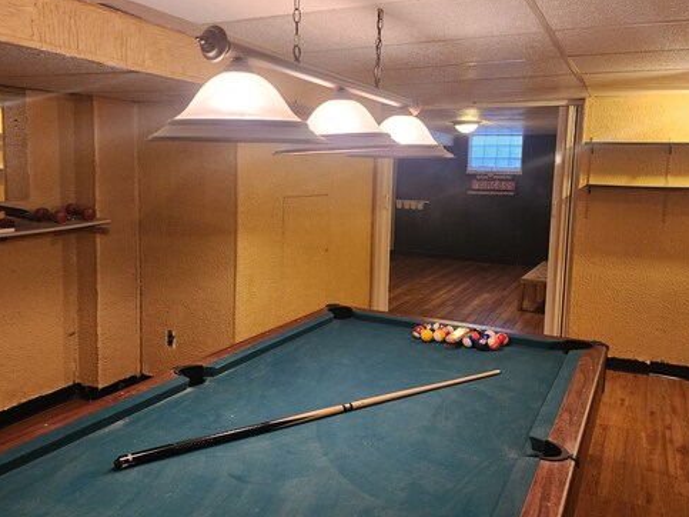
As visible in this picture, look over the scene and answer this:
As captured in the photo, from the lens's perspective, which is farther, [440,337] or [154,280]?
[154,280]

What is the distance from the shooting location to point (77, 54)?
2.30 m

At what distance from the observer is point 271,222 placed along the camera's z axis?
4.13 m

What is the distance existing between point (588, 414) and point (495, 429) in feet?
1.12

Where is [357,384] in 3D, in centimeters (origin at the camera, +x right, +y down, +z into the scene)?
(5, 49, 228)

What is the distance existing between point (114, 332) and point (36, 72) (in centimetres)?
200

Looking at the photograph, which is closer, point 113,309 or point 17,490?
point 17,490

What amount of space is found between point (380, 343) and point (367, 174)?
2818mm

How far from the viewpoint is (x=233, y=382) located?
88.9 inches

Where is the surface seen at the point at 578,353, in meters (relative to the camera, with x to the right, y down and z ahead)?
(1.05, 0.43, 2.65)

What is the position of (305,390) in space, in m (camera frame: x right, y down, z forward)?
(-0.14, 0.49, 2.20)

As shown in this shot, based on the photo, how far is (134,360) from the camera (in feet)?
14.2

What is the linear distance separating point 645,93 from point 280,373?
11.5 ft

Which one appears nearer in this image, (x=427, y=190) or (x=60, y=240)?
(x=60, y=240)

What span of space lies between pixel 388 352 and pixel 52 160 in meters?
2.58

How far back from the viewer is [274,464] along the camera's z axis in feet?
5.48

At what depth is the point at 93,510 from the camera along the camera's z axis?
4.67 feet

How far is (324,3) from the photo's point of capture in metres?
2.18

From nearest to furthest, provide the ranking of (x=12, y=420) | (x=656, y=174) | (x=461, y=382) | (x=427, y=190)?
(x=461, y=382) → (x=12, y=420) → (x=656, y=174) → (x=427, y=190)

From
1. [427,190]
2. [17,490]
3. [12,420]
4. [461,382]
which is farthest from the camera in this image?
[427,190]

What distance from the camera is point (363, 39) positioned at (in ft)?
8.96

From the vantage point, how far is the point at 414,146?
241 cm

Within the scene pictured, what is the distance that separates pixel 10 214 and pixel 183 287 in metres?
1.18
